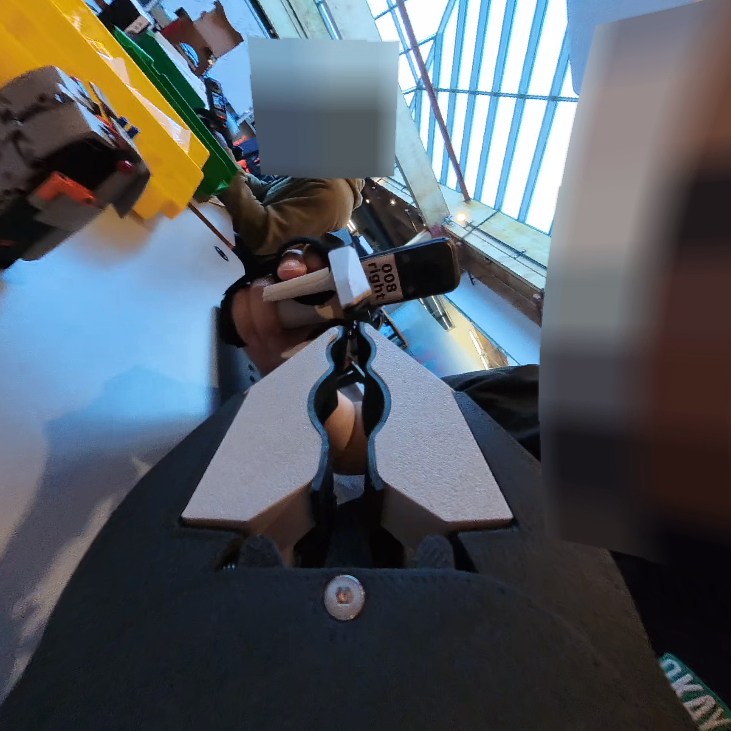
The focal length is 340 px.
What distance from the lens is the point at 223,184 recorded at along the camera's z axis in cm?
90.3

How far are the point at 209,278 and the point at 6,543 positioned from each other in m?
0.443

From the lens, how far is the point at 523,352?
494.3cm

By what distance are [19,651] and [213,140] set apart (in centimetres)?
104.5

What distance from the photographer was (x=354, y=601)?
0.171 feet

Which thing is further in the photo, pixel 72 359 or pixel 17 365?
pixel 72 359

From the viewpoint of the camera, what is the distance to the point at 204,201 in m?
0.795

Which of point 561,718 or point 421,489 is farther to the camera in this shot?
point 421,489

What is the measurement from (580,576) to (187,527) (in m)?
0.069

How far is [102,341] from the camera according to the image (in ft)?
0.826

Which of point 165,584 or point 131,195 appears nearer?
point 165,584

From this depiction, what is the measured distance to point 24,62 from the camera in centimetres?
32.3

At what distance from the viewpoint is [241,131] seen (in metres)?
2.620

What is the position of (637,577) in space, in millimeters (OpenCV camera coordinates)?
(179, 139, 235)

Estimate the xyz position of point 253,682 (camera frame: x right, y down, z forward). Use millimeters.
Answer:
(-14, 39, 43)

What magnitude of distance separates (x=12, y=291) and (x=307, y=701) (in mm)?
291

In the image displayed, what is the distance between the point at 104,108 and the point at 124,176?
4.3cm

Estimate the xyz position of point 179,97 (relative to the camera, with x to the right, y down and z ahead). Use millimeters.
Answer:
(-453, -652, 801)

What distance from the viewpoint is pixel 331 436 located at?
41.0 centimetres

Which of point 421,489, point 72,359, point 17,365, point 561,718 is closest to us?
point 561,718

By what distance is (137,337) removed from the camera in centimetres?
29.0

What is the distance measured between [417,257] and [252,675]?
10.85 inches

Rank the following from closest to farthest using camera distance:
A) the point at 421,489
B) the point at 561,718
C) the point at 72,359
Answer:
1. the point at 561,718
2. the point at 421,489
3. the point at 72,359
